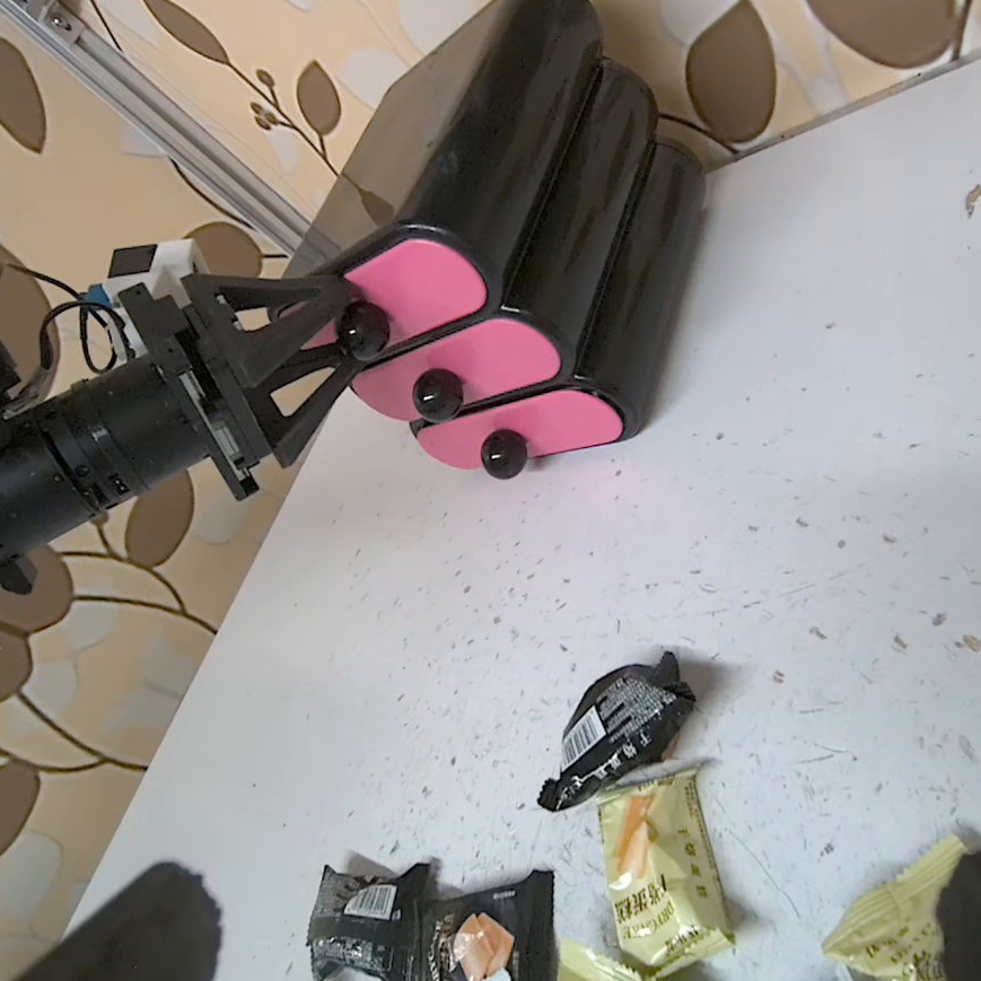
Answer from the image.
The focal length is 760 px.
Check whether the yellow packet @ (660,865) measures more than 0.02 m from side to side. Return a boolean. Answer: true
